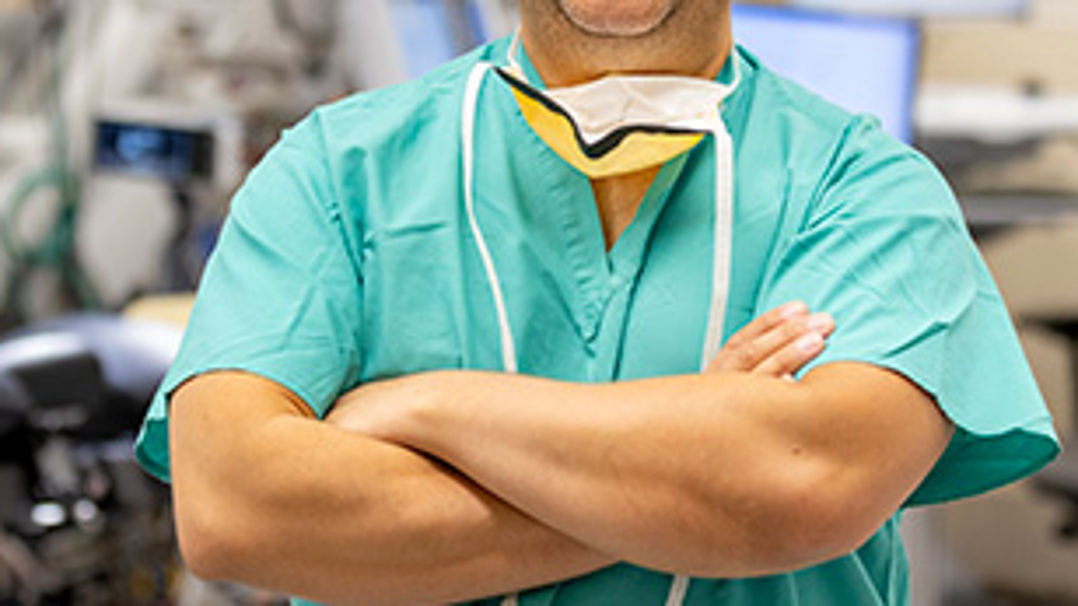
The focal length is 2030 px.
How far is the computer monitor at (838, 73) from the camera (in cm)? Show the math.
Edges: (733, 32), (921, 50)
True span ≈ 26.7 cm
Apparent span = √((921 - 733)² + (50 - 32)²) = 189 px
Distance = focal length · true span / apparent span = 2030 · 26.7 / 189 = 286.8 cm
